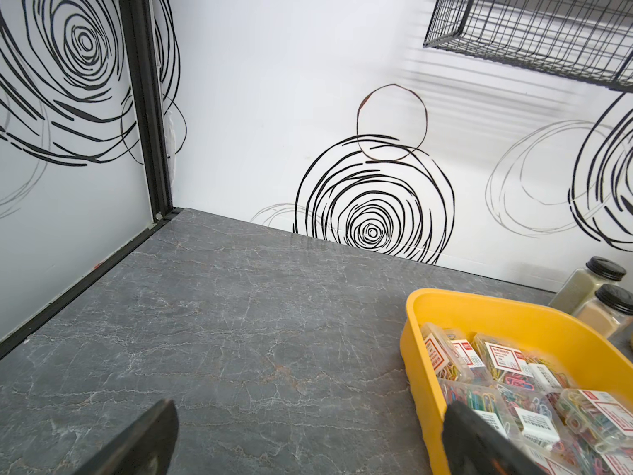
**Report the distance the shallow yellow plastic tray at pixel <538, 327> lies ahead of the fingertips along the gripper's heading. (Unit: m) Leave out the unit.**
0.221

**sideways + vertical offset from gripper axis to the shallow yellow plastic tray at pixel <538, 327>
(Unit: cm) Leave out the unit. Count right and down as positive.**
[29.9, 15.9]

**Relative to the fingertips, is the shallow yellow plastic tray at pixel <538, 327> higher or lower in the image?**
higher

